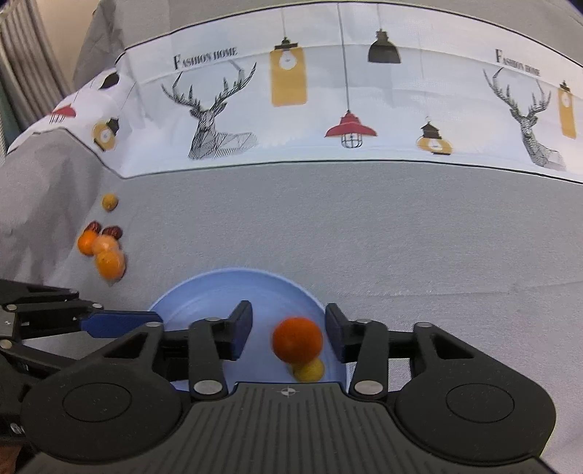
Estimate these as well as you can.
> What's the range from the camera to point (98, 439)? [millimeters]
That's 31mm.
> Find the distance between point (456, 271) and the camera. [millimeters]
Roughly 245mm from the viewpoint.
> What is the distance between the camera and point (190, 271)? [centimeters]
Looks like 29.3cm.
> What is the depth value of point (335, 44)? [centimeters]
Somewhere near 36.9cm.
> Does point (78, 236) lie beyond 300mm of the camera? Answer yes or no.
Yes.
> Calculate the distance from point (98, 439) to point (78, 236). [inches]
My estimate is 18.0in.
